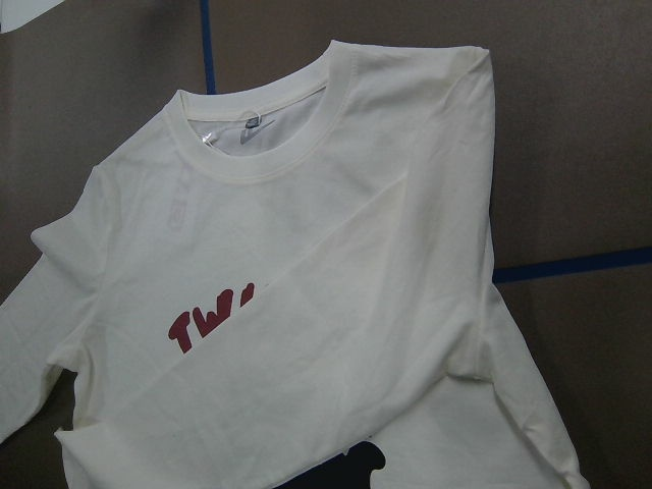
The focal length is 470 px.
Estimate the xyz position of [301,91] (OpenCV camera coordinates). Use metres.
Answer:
(-0.023, -0.132, 0.410)

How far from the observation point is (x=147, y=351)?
0.456 meters

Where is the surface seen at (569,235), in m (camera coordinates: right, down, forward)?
(0.159, -0.005, 0.309)

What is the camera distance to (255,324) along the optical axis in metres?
0.404

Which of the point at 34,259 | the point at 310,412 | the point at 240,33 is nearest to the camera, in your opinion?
the point at 310,412

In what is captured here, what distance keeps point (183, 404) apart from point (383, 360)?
0.668ft

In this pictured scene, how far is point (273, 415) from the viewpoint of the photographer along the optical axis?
0.386 metres

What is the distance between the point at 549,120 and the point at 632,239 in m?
0.095

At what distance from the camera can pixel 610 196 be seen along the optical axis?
0.988ft

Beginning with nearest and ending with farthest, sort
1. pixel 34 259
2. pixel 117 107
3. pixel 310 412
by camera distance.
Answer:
1. pixel 310 412
2. pixel 117 107
3. pixel 34 259

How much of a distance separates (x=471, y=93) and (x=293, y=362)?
0.243 meters

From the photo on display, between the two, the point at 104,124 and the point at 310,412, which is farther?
the point at 104,124

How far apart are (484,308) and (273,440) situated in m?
0.201

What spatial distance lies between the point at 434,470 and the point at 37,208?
0.514 meters

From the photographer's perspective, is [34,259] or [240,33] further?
[34,259]

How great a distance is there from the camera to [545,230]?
0.316m

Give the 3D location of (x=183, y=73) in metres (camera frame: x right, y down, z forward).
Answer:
(-0.144, -0.169, 0.472)

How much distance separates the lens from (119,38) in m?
0.518

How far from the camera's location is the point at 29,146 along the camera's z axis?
0.571 m

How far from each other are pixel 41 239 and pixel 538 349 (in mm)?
489

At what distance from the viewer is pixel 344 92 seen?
39.2cm

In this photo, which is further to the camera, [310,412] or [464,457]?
[310,412]

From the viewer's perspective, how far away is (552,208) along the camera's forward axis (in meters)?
0.315
